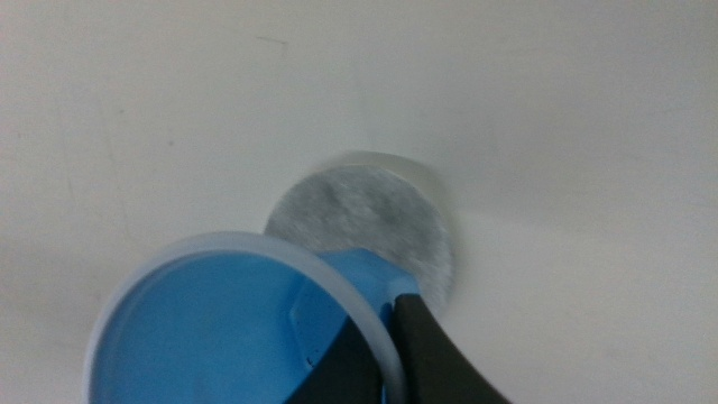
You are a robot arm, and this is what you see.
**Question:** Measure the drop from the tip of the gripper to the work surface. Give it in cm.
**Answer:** 11.9

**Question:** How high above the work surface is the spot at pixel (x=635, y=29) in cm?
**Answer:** 0.0

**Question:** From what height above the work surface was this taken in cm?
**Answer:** 23.7

